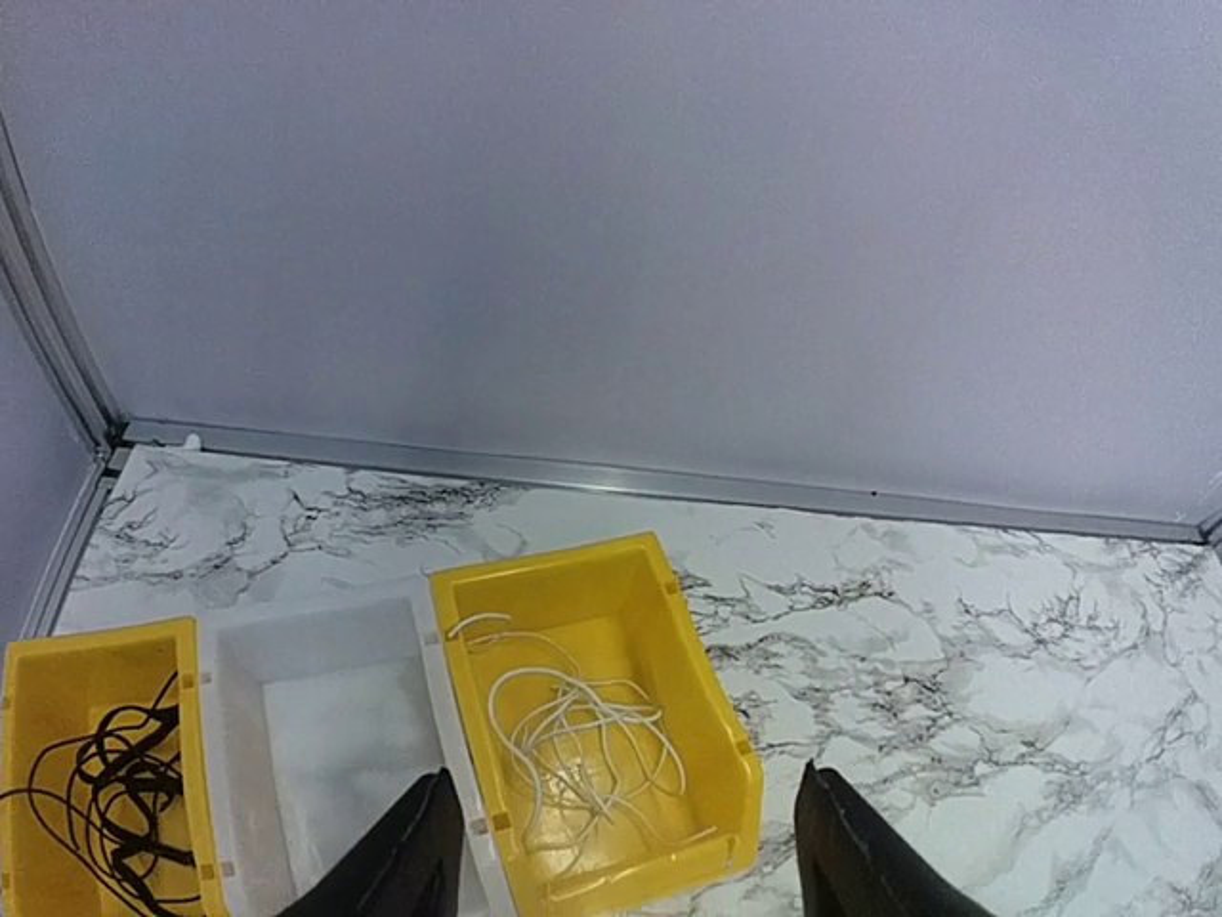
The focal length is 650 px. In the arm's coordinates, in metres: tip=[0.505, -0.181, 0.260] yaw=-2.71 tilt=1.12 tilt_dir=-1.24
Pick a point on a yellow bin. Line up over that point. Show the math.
Yellow bin: at (604, 600)
Where the gripper would land: (538, 877)
Gap right in the picture ≈ 0.030 m
Gap up in the picture ≈ 0.156 m
Picture right, in the arm's axes = (cos(yaw), sin(yaw)) = (cos(-2.71), sin(-2.71)) = (-0.908, -0.418)
Picture up, in the arm's axes = (-sin(yaw), cos(yaw)) = (0.418, -0.908)
Move = gap right · picture right + gap up · picture up = 0.030 · (-0.908, -0.418) + 0.156 · (0.418, -0.908) = (0.038, -0.154) m
Target = tip + move = (0.505, -0.181) + (0.038, -0.154) = (0.543, -0.335) m
Distance to move = √(0.038² + (-0.154)²) = 0.159 m
Lined up to begin with (within 0.02 m)? 0.159 ≥ 0.02, so no
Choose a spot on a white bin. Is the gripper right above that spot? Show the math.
White bin: at (325, 726)
Where the gripper would land: (538, 877)
Gap right in the picture ≈ -0.122 m
Gap up in the picture ≈ 0.070 m
Picture right, in the arm's axes = (cos(yaw), sin(yaw)) = (cos(-2.71), sin(-2.71)) = (-0.908, -0.418)
Picture up, in the arm's axes = (-sin(yaw), cos(yaw)) = (0.418, -0.908)
Move = gap right · picture right + gap up · picture up = -0.122 · (-0.908, -0.418) + 0.070 · (0.418, -0.908) = (0.140, -0.013) m
Target = tip + move = (0.505, -0.181) + (0.140, -0.013) = (0.645, -0.194) m
Distance to move = √(0.140² + (-0.013)²) = 0.141 m
Lined up (within 0.02 m)? 0.141 ≥ 0.02, so no
